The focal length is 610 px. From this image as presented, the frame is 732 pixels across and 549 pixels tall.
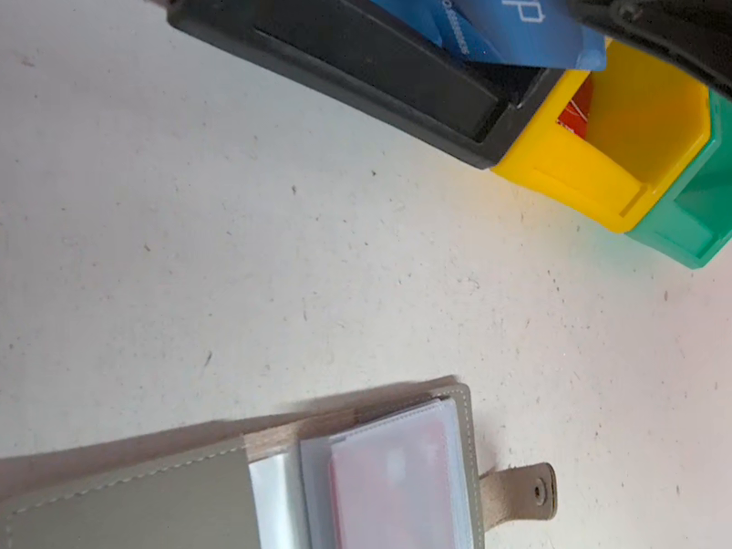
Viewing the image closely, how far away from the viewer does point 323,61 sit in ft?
0.611

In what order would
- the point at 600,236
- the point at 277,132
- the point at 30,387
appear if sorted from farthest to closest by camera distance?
the point at 600,236, the point at 277,132, the point at 30,387

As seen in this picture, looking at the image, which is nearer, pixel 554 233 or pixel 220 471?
pixel 220 471

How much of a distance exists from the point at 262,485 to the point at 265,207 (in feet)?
0.258

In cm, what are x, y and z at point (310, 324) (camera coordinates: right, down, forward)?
(-1.6, 1.6, 21.4)

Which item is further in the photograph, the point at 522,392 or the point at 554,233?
the point at 554,233

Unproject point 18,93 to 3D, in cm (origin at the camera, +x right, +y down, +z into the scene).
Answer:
(-7.5, -3.7, 17.2)

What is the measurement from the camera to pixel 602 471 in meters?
0.328

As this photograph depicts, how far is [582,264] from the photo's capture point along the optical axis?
33.7 centimetres

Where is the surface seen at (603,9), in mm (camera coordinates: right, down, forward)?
(64, -67, 160)

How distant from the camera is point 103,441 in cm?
17.2

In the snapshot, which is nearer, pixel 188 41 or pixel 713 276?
pixel 188 41

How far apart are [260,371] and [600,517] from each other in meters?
0.226

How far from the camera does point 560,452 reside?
30.2 centimetres

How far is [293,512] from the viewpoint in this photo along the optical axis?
0.627ft

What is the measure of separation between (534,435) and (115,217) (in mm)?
198

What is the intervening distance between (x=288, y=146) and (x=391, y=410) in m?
0.091

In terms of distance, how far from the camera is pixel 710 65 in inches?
6.08

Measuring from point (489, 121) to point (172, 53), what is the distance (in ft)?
0.328

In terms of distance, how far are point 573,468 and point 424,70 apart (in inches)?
8.30

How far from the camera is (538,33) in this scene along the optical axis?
0.182 meters

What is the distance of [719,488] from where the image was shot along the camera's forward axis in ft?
1.495

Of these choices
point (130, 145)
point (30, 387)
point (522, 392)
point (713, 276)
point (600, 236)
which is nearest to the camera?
point (30, 387)
